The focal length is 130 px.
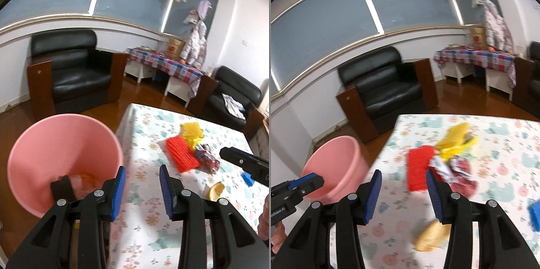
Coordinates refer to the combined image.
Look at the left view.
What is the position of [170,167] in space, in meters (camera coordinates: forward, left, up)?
(0.260, -0.076, -0.070)

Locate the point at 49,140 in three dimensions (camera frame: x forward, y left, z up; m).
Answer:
(0.258, 0.207, -0.014)

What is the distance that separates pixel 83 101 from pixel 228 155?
43.91 inches

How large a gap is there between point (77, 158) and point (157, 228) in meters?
0.276

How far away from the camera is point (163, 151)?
287mm

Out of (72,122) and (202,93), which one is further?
(202,93)

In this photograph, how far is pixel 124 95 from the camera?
5.016 ft

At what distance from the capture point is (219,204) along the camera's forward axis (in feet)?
0.188

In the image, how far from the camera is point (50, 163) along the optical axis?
0.906 ft

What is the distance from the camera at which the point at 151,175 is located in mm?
237

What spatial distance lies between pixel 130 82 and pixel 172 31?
1428 millimetres

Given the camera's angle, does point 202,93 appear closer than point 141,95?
Yes

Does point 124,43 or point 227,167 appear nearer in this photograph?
point 227,167

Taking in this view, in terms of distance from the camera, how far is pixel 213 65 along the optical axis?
1482 millimetres

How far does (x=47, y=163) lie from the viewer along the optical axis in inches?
10.50

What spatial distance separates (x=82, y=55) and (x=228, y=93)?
1.901 m

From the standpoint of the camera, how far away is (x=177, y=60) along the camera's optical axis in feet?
5.173
